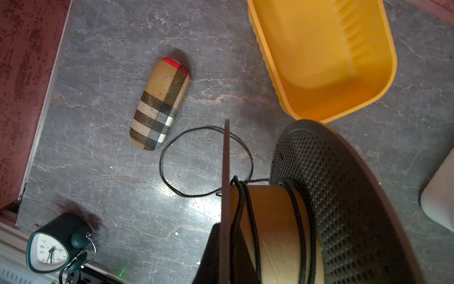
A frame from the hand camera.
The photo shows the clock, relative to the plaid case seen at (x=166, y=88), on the left.
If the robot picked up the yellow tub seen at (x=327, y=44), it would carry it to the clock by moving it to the left in the frame.
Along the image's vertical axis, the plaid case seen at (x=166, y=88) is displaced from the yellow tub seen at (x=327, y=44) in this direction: down.
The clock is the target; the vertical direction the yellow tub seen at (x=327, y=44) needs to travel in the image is down.
